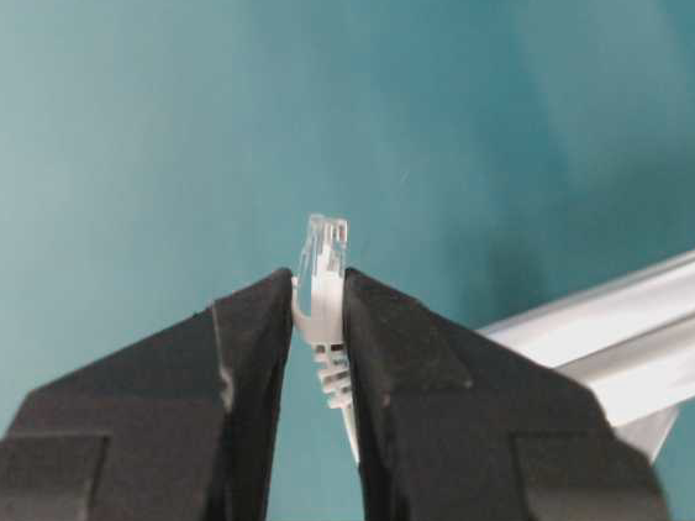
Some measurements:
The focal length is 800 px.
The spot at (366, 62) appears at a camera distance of 23.6 cm.
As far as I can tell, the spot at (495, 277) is 23.4 cm from the camera.
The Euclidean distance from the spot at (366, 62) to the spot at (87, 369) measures 16.3 cm.
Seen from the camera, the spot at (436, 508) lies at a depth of 7.7 cm.
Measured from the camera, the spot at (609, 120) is 23.4 cm away.
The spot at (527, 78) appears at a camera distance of 23.5 cm.
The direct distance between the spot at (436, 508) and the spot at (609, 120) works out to 18.2 cm.
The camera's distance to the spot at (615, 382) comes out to 20.2 cm.
